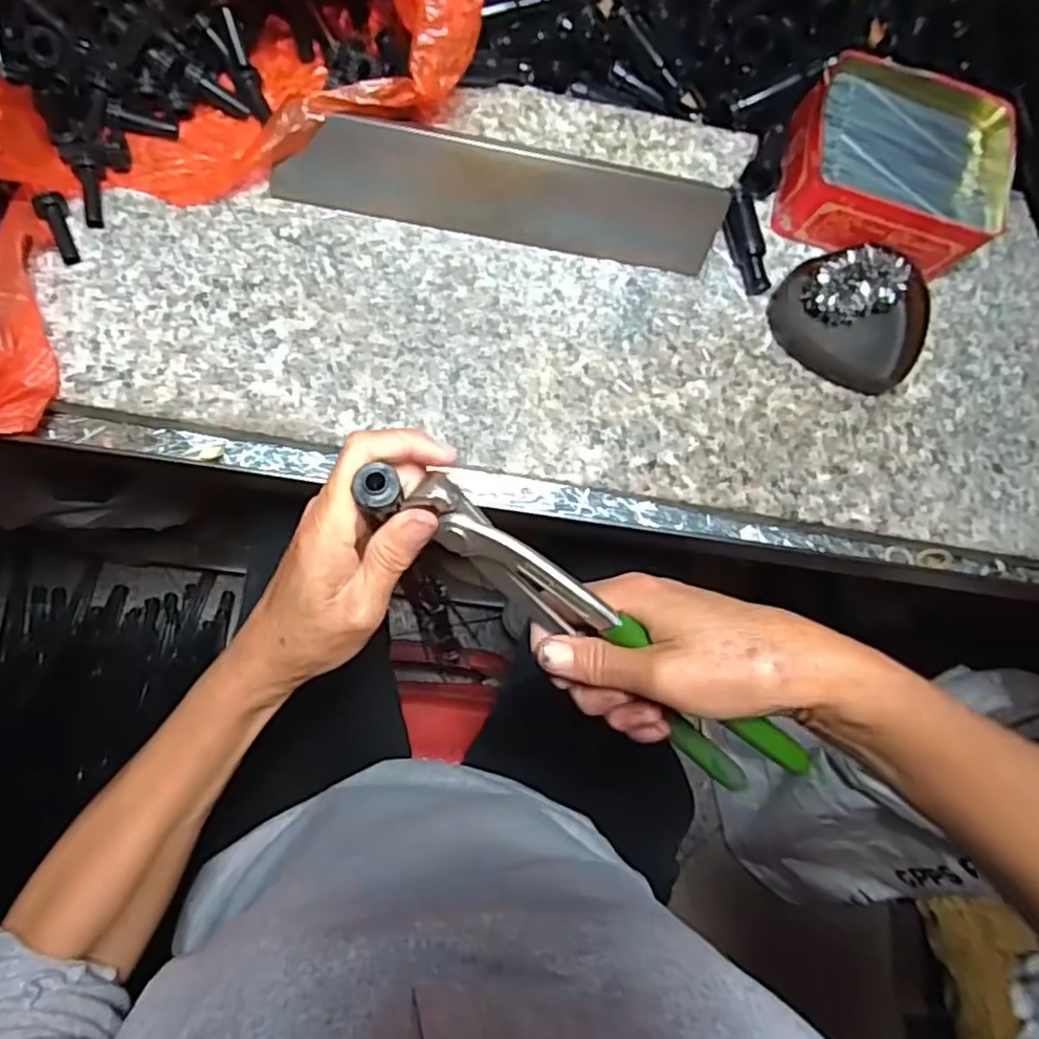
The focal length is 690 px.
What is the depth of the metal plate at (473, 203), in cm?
41.2
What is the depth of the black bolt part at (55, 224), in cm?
38.7
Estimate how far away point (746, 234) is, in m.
0.422
